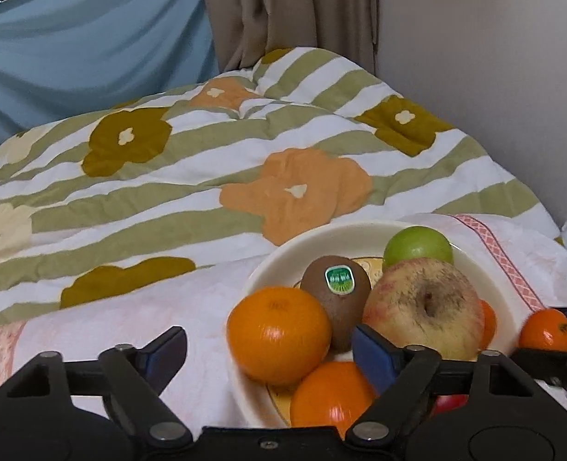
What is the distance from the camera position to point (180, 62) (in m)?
1.23

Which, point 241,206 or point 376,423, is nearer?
point 376,423

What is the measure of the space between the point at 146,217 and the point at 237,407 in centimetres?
48.8

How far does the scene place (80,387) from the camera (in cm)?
8.3

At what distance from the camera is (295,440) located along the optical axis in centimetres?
5.8

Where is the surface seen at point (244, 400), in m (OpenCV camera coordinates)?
(-0.021, 0.094, 0.173)

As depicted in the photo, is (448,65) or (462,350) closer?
(462,350)

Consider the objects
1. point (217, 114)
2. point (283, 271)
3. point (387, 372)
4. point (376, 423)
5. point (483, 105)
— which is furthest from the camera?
point (483, 105)

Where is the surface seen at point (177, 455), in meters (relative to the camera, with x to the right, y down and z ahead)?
(-0.019, 0.041, 0.051)

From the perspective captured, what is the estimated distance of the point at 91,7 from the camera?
3.067 ft

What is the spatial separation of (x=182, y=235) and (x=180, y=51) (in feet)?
3.23

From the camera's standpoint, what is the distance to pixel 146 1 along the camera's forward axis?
101.4 centimetres

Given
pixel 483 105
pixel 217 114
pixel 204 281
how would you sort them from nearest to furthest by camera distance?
1. pixel 204 281
2. pixel 217 114
3. pixel 483 105

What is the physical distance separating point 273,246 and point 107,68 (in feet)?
3.60

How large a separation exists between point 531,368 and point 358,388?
0.09 meters

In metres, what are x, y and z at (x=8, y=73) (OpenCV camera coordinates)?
(-1.066, -0.650, 0.926)

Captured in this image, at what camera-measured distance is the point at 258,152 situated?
71.4 centimetres

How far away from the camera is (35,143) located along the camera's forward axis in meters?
0.85

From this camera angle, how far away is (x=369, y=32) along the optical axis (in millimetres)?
1172

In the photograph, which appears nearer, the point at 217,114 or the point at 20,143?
the point at 217,114

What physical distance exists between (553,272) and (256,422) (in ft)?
0.94

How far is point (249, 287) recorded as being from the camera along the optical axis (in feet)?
0.76

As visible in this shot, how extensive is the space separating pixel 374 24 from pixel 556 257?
4.038ft
